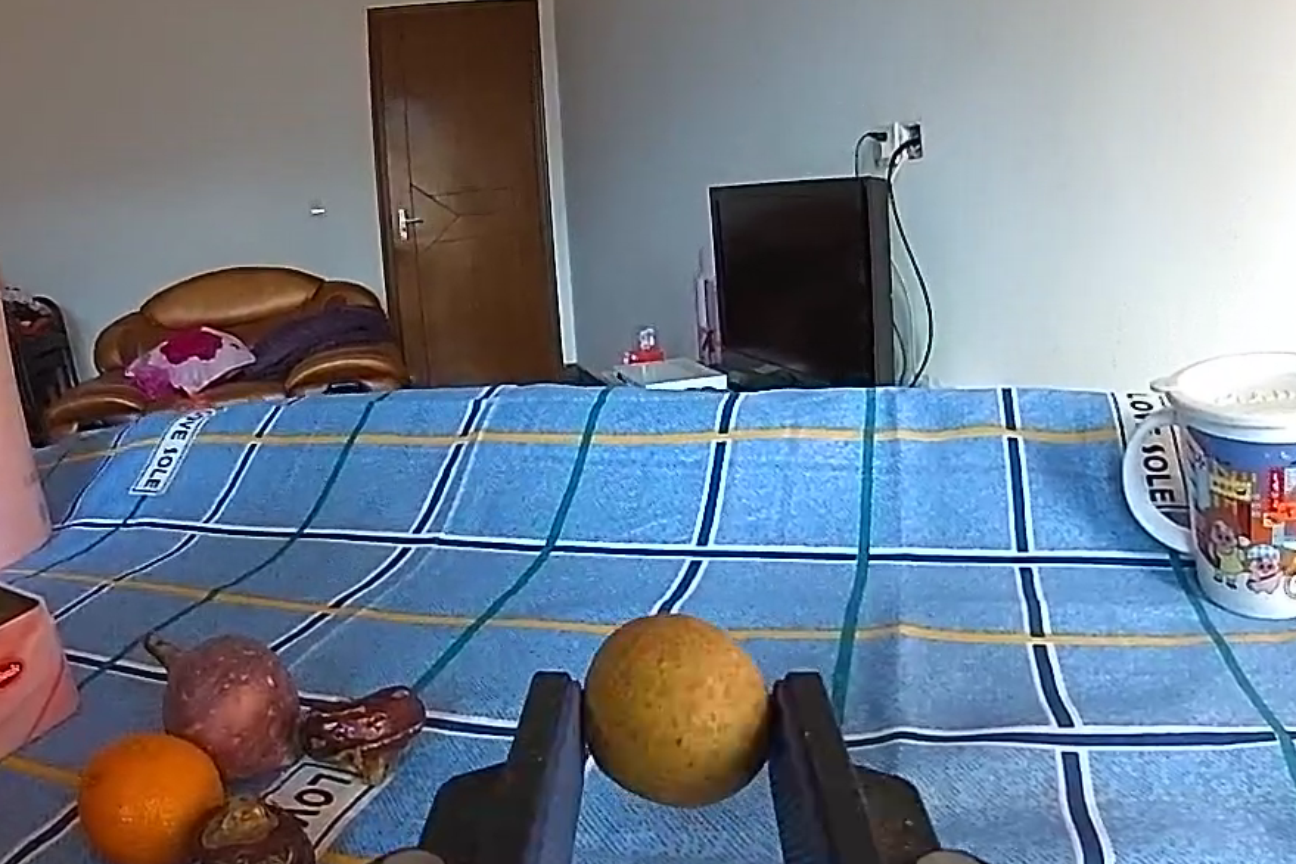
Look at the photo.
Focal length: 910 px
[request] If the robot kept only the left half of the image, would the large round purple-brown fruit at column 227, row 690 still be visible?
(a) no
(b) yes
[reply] b
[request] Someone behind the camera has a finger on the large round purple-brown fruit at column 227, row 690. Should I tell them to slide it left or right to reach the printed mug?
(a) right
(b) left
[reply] a
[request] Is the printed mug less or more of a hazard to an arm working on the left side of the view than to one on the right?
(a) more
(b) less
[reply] b
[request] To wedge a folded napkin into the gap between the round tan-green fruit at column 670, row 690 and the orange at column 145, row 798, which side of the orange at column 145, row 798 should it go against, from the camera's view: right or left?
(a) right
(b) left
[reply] a
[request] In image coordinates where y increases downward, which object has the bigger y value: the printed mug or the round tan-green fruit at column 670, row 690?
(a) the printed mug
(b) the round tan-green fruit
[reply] b
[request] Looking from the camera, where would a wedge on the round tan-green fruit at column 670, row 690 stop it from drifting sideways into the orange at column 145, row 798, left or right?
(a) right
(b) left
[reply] b
